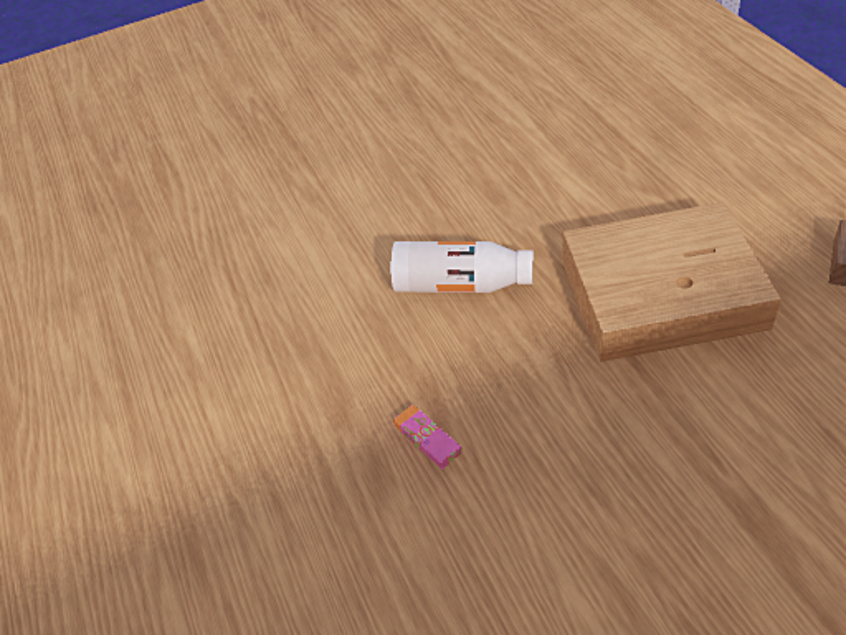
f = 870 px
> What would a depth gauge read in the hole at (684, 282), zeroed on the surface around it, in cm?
0.6
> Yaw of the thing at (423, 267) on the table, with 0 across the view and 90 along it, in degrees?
6
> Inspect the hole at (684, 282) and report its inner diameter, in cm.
1.4
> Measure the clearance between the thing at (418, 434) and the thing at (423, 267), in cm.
11.9
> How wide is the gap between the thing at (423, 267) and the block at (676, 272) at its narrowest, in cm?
2.9
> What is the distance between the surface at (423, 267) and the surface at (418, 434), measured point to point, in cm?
15.7
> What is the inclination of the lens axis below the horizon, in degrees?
48
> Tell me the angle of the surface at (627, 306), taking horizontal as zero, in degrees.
0
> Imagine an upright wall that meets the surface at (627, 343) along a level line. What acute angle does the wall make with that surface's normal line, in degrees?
90
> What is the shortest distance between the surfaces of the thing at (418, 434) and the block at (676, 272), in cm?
14.2
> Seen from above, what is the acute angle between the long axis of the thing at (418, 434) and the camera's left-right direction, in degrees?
49
